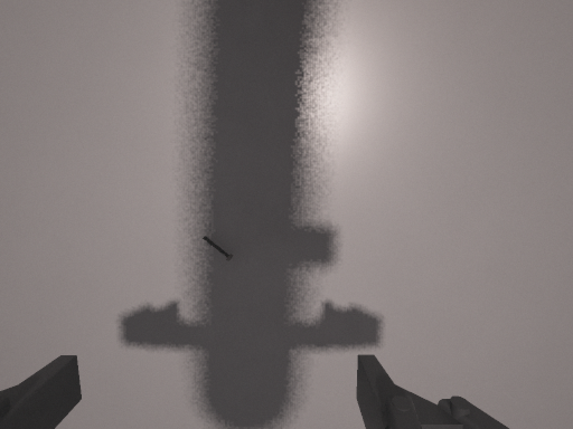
sensor-to-surface at (250, 318) distance: 8.0 in.
lens-to-bolt at pixel (216, 247) distance: 7.6 in.
measured depth of the surface at (306, 3): 6.7 in.
